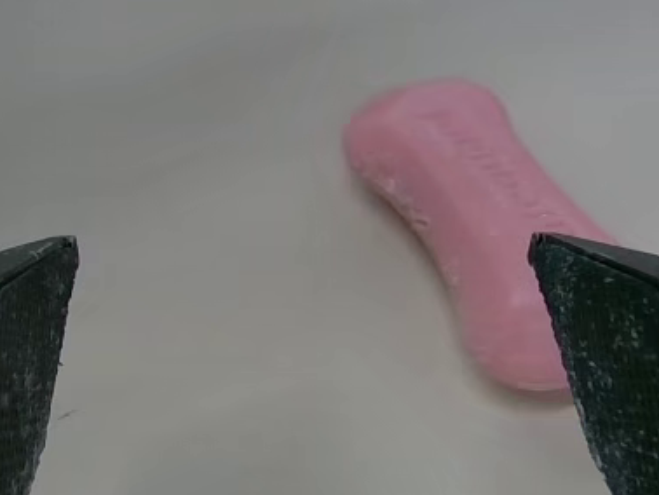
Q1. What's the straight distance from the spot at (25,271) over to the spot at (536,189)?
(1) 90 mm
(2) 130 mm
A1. (2) 130 mm

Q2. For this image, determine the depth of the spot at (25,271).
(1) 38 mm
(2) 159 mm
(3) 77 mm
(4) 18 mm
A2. (3) 77 mm

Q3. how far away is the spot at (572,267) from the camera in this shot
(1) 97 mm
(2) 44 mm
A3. (1) 97 mm

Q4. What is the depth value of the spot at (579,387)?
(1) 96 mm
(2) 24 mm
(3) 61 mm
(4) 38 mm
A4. (1) 96 mm

